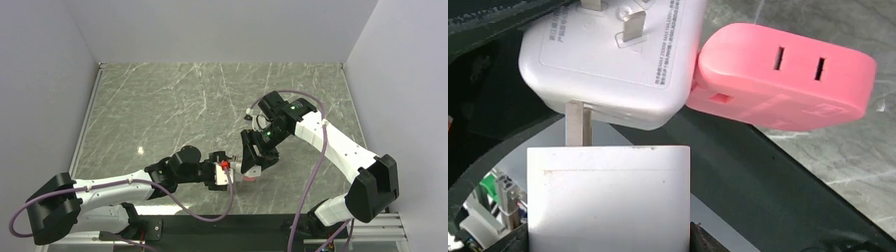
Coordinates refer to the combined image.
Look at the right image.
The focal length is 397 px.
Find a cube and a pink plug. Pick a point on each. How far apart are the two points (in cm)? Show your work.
Cube: pixel (623, 33), depth ≈ 12.1 cm
Pink plug: pixel (784, 78), depth ≈ 11.7 cm
Gap in the image plane ≈ 5.0 cm
Depth gap = 12.1 - 11.7 = 0.4 cm
Straight-line distance = √(gap in the image plane² + depth gap²) = √(5.0² + 0.4²) = 5.0 cm
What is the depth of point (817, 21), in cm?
22.1
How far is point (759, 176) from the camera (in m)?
0.32
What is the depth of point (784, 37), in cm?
11.5
